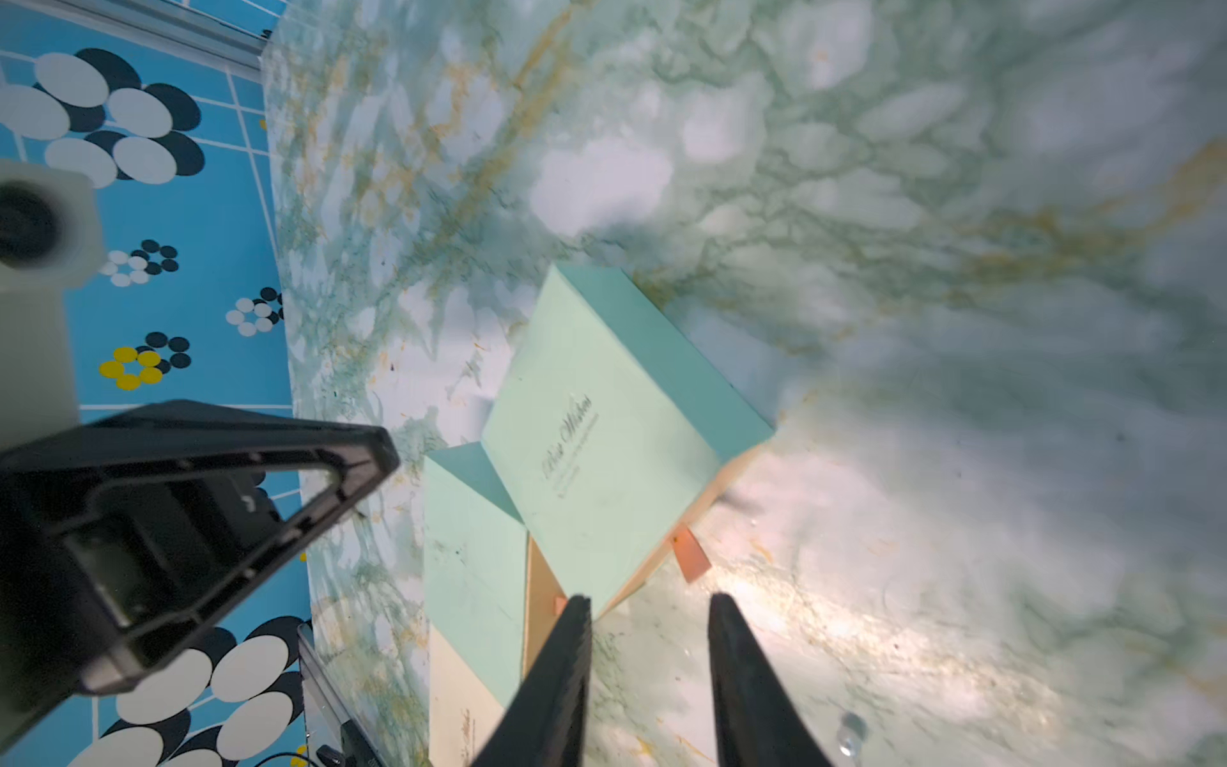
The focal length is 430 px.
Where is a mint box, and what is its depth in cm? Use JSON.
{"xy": [620, 435], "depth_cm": 13.7}
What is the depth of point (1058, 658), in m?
0.102
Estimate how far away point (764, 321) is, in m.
0.141
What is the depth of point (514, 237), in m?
0.220
